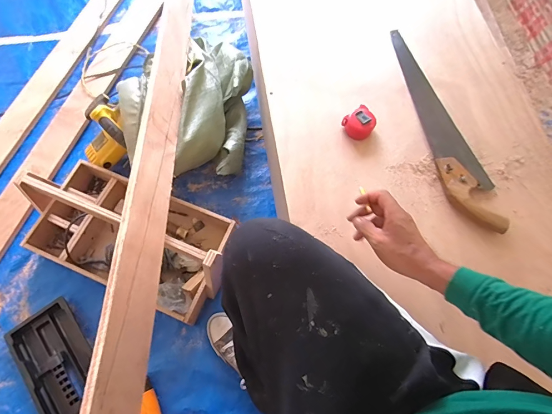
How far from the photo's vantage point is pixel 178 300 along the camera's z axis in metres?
0.794

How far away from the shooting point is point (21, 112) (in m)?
0.981

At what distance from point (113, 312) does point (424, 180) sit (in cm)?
66.0

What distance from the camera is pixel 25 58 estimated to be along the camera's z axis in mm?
1085

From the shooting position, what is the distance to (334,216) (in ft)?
2.256

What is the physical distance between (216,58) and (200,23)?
332mm

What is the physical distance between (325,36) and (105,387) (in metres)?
0.929

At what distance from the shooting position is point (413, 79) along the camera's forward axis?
2.801 feet

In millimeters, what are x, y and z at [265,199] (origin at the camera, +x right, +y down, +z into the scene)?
(-33, -19, 935)

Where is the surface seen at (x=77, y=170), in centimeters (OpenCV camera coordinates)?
(-53.9, -9.8, 85.9)

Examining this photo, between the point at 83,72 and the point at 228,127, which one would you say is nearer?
the point at 228,127

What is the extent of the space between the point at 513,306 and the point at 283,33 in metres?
0.811

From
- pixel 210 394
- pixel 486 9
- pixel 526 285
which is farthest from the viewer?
pixel 486 9

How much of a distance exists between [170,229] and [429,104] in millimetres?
705

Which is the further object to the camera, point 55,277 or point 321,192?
point 55,277

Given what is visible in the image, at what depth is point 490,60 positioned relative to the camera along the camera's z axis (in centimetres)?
86.6

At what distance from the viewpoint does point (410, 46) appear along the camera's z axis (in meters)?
0.885

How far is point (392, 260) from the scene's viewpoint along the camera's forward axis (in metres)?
0.518

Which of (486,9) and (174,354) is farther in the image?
(486,9)

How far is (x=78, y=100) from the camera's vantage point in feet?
3.266

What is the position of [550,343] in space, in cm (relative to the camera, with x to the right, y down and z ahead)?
(30.7, 15.4, 38.8)

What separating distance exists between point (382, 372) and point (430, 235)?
0.380 meters

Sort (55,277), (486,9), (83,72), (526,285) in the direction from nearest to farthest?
(526,285) < (55,277) < (83,72) < (486,9)
